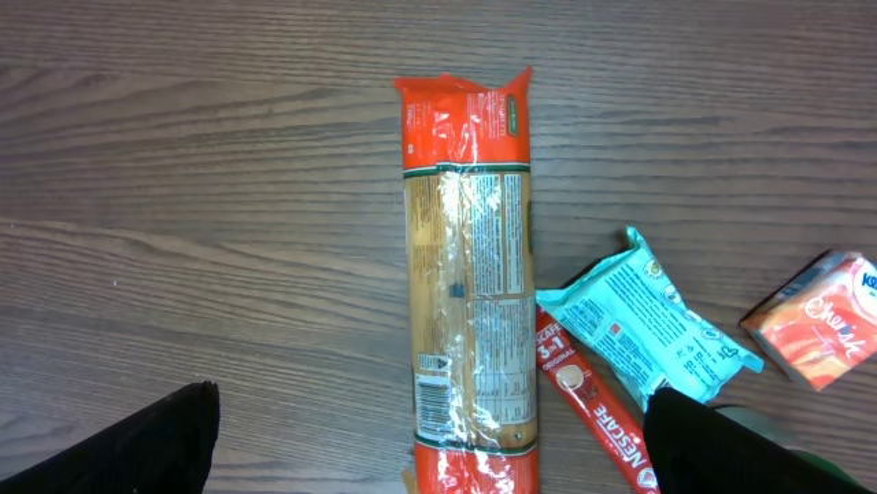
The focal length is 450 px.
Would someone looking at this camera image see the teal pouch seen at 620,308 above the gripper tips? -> yes
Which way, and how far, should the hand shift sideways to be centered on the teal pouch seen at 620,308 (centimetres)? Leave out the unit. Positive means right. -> 11.5
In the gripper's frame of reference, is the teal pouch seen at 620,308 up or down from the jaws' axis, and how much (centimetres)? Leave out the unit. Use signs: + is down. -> 8.0
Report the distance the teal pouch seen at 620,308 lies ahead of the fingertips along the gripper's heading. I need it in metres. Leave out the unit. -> 0.165
